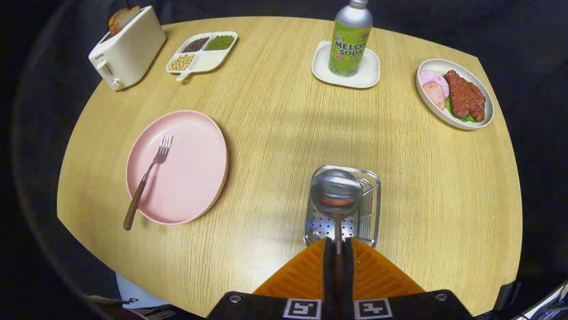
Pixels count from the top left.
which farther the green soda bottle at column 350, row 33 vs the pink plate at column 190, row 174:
the pink plate
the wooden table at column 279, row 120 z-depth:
14.6 inches
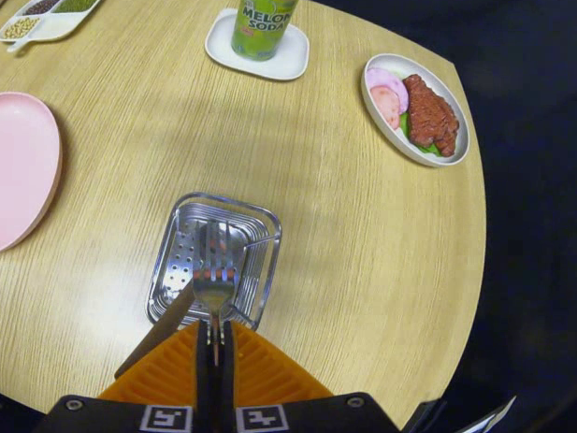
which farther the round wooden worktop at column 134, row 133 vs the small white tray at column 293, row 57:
the small white tray
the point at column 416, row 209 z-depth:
14.8 inches
